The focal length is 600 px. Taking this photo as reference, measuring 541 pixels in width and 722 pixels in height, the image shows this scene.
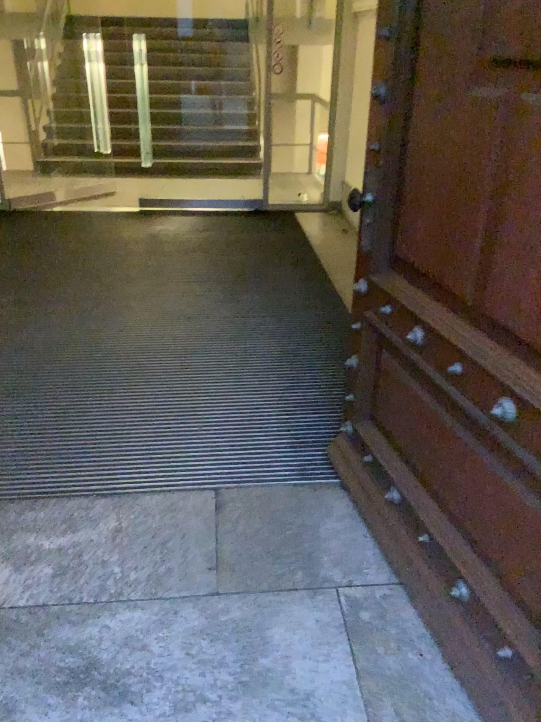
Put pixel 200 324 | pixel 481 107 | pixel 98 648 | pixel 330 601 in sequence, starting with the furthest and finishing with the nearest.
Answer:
pixel 200 324
pixel 330 601
pixel 98 648
pixel 481 107

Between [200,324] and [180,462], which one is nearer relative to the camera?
[180,462]

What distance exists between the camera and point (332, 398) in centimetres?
286

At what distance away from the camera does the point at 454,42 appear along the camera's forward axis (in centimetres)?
141

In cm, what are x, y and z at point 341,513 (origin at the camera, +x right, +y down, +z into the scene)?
(26, 57, 214)

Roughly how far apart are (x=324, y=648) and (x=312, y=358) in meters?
1.73

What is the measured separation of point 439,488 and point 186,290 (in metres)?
2.63

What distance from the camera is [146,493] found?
221 cm

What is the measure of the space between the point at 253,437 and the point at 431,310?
112 centimetres

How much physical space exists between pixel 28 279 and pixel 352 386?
278 centimetres

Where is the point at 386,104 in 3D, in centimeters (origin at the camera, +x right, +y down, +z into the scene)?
(35, -74, 177)

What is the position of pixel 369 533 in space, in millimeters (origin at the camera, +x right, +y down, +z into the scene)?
(341, 615, 2047)

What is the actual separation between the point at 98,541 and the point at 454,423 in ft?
3.98

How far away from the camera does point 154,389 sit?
2895 millimetres

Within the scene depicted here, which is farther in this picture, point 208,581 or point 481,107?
point 208,581

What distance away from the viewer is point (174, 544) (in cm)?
199

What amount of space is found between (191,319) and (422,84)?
7.43 ft

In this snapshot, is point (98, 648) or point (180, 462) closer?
point (98, 648)

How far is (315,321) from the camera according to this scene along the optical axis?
3609 millimetres

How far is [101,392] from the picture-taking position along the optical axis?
9.38 feet

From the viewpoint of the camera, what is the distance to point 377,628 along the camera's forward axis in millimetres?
1717

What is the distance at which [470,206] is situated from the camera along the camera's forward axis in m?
1.43

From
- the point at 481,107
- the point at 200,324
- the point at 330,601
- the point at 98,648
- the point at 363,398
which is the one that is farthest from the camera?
the point at 200,324
